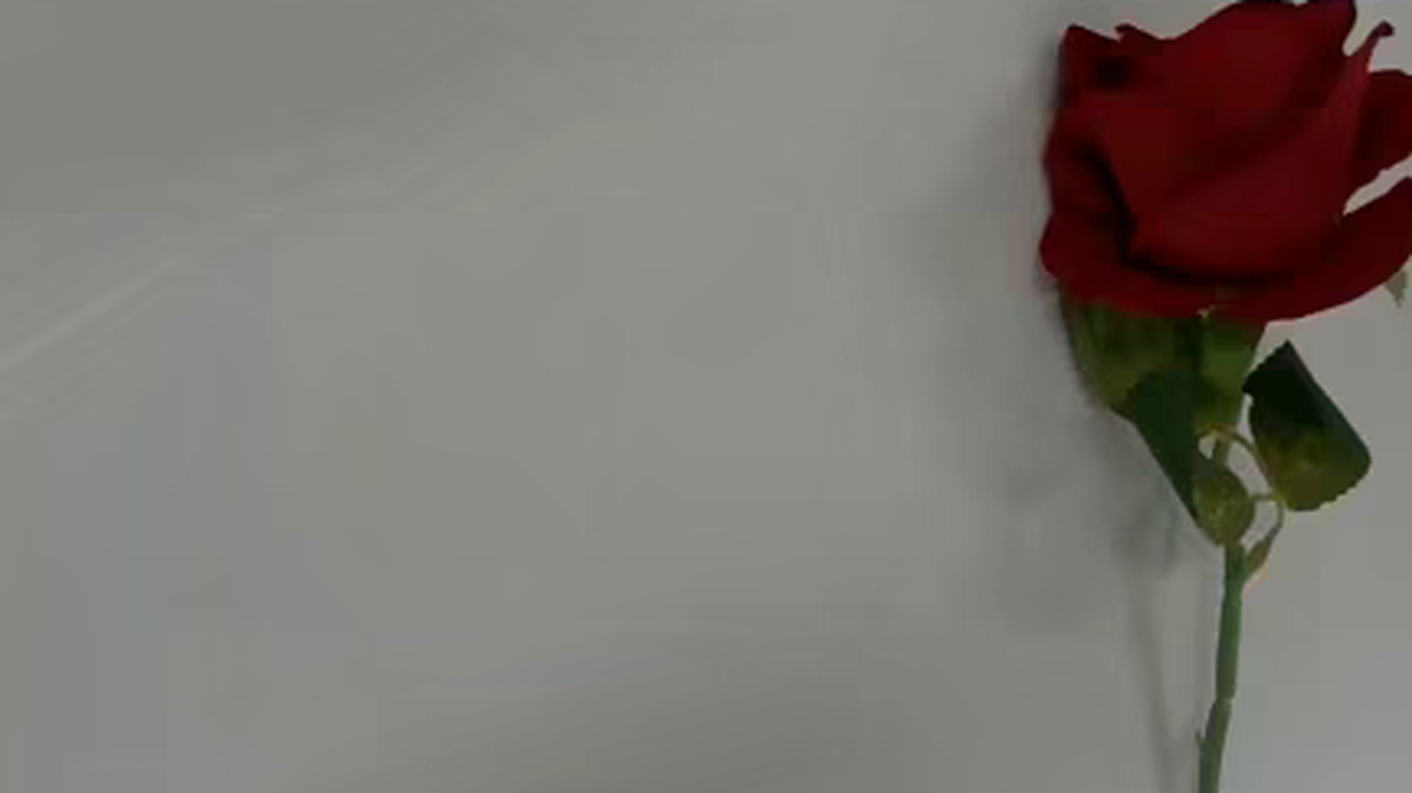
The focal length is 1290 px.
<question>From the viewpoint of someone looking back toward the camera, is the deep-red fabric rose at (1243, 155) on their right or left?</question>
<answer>left</answer>
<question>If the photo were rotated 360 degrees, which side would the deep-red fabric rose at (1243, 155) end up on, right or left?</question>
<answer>right</answer>
